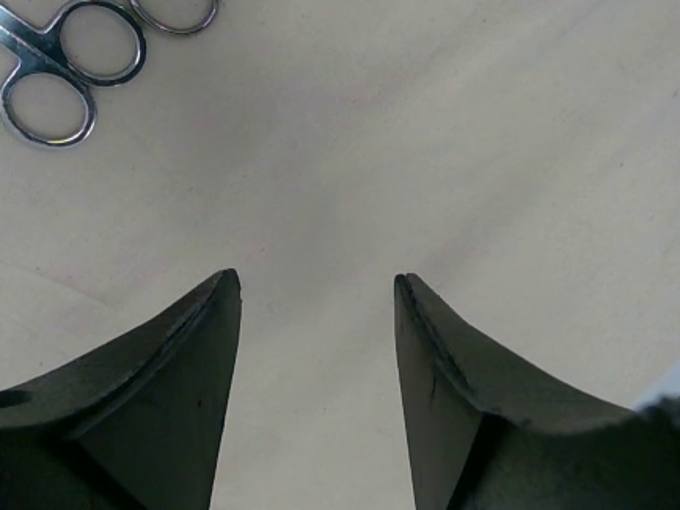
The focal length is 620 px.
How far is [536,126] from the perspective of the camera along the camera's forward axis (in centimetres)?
24.7

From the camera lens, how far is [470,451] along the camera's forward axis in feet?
0.219

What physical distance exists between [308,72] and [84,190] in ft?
0.281

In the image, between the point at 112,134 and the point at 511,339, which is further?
the point at 511,339

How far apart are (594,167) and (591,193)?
1.3 centimetres

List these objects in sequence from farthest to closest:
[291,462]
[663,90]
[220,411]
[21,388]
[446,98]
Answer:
[291,462]
[663,90]
[446,98]
[220,411]
[21,388]

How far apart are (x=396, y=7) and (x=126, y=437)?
177 mm

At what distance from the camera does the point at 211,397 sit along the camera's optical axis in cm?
11.9

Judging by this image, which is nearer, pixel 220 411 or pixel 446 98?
pixel 220 411

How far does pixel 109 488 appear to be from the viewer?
70 millimetres

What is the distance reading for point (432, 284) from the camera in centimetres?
26.9

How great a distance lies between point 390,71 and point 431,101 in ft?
0.068

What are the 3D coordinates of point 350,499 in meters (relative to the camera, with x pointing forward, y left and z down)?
(0.316, -0.006, 0.122)

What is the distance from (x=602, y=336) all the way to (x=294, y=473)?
6.63 inches

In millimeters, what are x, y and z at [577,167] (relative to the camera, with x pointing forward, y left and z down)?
(263, -102, -38)

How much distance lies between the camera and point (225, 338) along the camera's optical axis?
132 mm

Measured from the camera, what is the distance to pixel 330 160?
0.745 ft

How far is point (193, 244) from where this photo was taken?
226 millimetres

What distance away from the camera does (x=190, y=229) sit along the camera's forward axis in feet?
0.732

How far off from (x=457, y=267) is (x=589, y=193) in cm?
6.8

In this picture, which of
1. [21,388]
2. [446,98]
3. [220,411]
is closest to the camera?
[21,388]

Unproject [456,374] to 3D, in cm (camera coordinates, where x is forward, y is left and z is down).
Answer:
(8.6, -1.6, 1.6)

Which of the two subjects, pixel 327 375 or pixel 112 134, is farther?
pixel 327 375
